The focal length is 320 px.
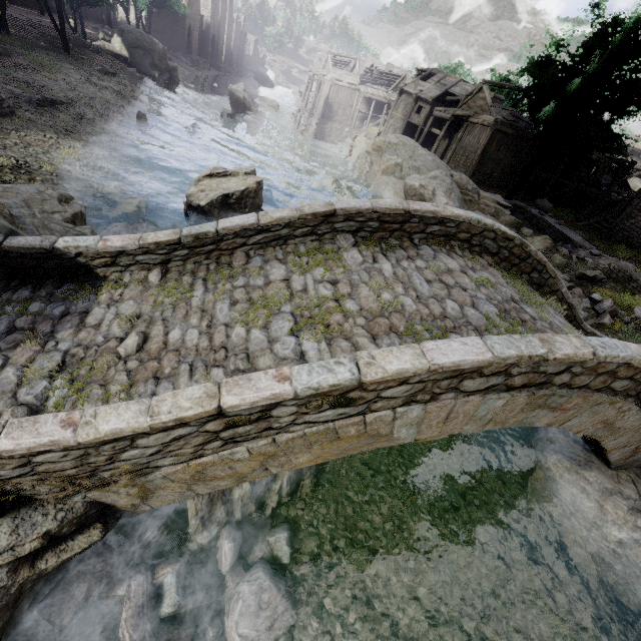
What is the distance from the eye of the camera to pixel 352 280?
543 centimetres

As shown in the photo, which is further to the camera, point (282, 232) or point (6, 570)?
point (282, 232)

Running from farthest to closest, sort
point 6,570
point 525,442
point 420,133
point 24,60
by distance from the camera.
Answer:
point 420,133 > point 24,60 > point 525,442 > point 6,570

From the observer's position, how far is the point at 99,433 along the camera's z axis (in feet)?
10.3

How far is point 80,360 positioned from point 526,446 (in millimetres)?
10473

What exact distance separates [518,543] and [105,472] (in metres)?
8.16

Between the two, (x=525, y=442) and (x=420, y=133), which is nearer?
(x=525, y=442)

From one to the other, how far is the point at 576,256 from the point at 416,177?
10.5m

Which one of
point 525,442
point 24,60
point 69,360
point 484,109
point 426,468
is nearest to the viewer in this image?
point 69,360

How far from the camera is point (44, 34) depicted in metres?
26.4

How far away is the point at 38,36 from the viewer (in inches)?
948

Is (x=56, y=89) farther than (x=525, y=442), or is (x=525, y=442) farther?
(x=56, y=89)

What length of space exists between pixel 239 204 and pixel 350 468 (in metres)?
10.4

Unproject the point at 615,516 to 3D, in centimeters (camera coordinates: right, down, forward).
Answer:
(638, 424, 694)

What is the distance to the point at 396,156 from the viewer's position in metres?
30.2

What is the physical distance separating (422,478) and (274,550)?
378 cm

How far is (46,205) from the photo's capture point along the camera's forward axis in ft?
25.0

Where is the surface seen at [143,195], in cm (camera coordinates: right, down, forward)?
(-683, -482, 1238)

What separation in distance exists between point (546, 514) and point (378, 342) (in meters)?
7.08

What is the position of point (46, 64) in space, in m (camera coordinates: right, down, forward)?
(-15.85, -14.81, 18.55)

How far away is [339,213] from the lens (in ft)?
19.7

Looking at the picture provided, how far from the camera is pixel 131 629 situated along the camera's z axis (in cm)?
390

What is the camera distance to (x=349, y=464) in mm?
7340
